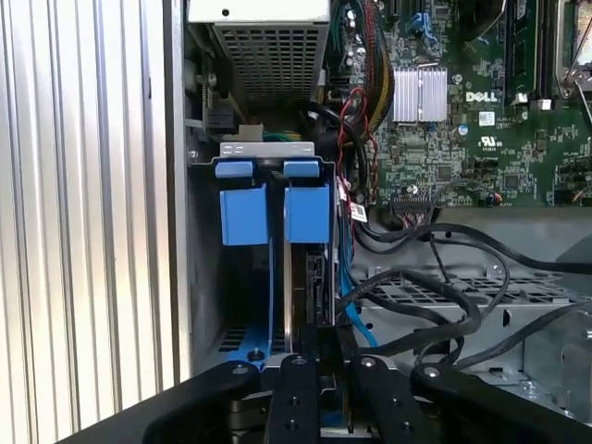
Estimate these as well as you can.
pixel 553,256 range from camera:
12.8 inches
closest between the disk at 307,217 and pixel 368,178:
The disk at 307,217
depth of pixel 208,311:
8.5 inches
